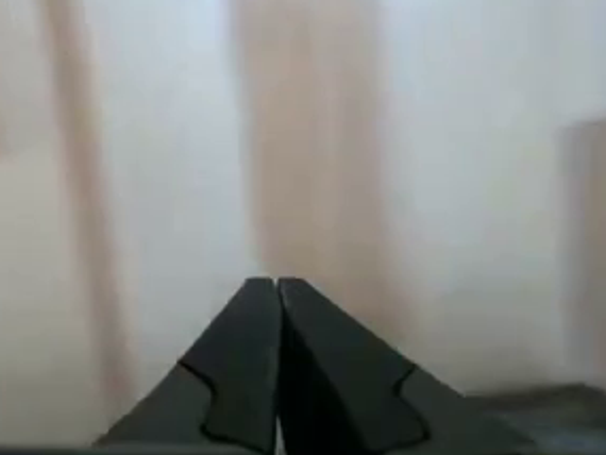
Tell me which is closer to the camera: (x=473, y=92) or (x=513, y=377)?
(x=473, y=92)

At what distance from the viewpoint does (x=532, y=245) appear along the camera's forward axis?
20.1 centimetres

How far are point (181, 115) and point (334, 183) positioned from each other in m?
0.043

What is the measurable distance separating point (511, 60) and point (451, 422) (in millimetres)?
139

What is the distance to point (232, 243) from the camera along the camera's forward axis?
17.4 cm

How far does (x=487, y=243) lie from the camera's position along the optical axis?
0.196 m

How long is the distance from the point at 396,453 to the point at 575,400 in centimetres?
17.3

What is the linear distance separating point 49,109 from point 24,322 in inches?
2.06

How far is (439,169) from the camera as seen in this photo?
18.6 cm

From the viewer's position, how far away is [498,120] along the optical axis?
0.188m

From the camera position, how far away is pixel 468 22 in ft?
0.587

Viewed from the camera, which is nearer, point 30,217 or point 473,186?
point 30,217

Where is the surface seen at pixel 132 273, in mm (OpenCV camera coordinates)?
(-42, 11, 168)

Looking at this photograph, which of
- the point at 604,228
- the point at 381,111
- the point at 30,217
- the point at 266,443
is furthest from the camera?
the point at 604,228

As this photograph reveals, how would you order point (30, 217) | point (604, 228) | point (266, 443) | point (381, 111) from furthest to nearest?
1. point (604, 228)
2. point (381, 111)
3. point (30, 217)
4. point (266, 443)

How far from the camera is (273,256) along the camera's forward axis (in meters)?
0.179

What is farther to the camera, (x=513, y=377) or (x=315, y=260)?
(x=513, y=377)

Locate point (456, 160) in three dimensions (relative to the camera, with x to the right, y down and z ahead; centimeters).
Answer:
(3.9, -1.8, 18.7)

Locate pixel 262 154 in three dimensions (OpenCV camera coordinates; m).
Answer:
(-0.010, -0.018, 0.171)

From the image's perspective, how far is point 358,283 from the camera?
0.188 m

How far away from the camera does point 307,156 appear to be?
175 mm

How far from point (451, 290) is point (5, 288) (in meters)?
0.117
